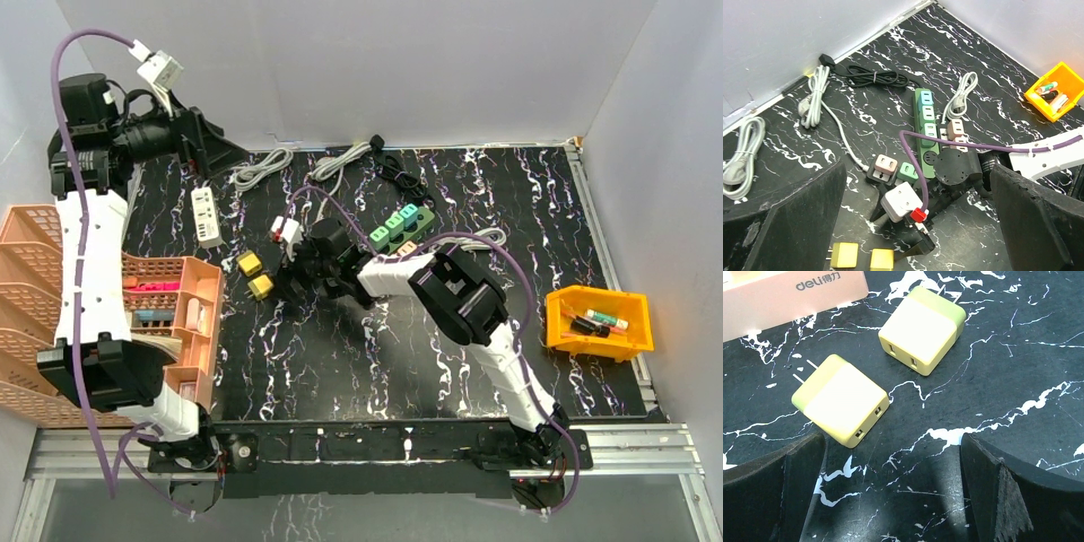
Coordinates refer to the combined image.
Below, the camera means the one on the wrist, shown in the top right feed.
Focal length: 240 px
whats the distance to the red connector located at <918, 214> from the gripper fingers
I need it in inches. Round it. 8 inches
